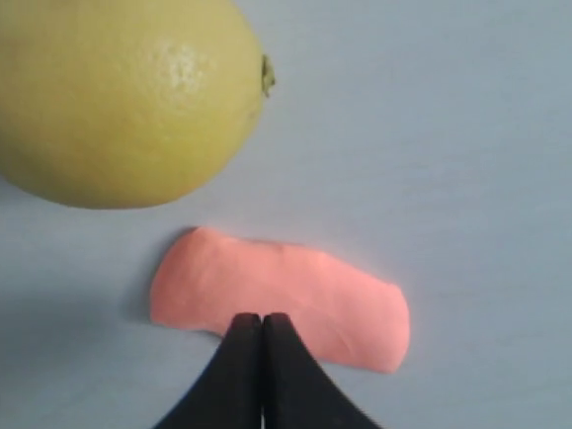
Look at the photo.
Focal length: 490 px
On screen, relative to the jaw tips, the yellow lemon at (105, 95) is higher.
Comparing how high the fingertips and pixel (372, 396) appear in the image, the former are higher.
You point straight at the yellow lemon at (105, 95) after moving 3 centimeters to the left and 6 centimeters up.
